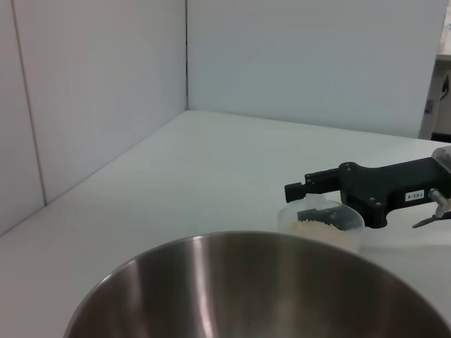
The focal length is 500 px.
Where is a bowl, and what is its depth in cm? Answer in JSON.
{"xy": [244, 311], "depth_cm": 38.6}
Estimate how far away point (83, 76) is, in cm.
60.5
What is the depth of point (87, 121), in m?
0.63
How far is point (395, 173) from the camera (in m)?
0.48
